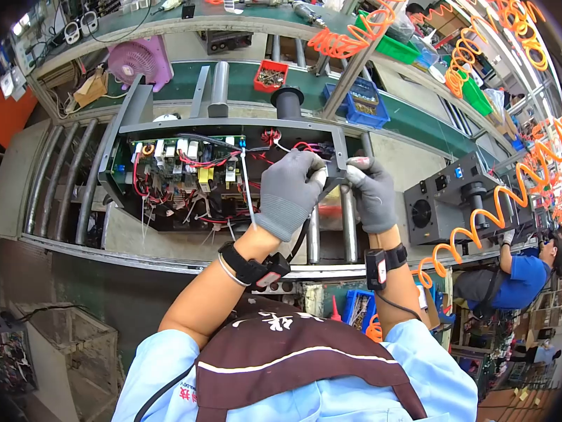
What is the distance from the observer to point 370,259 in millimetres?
308

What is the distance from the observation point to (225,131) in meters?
0.300

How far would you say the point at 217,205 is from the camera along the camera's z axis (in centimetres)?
54.3

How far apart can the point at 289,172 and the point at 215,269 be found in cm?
16.2

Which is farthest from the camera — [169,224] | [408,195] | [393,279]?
[408,195]

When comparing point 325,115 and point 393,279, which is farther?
point 325,115

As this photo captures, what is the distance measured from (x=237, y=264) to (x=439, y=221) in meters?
0.775

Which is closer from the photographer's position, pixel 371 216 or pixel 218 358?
pixel 218 358

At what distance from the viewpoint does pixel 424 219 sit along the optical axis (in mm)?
719

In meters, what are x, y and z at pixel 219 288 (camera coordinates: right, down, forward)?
(-0.084, 0.104, 0.271)

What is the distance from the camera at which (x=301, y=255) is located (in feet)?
2.233

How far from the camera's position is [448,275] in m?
0.775

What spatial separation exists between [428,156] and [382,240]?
103.2 cm

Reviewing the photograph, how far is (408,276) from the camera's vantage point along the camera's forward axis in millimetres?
329

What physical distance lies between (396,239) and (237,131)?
1.023 ft

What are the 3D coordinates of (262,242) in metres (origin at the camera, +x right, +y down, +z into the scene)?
(-0.022, 0.039, 0.265)

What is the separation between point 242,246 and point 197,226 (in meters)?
0.391

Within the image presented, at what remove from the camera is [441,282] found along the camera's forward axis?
77.4 cm

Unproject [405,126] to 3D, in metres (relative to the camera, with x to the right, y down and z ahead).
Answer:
(0.703, -0.480, 1.008)

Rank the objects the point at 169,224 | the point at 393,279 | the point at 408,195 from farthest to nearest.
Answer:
1. the point at 408,195
2. the point at 169,224
3. the point at 393,279

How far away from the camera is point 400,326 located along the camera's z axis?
0.285m

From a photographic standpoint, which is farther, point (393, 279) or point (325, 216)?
point (325, 216)

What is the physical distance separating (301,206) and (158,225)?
0.509 m
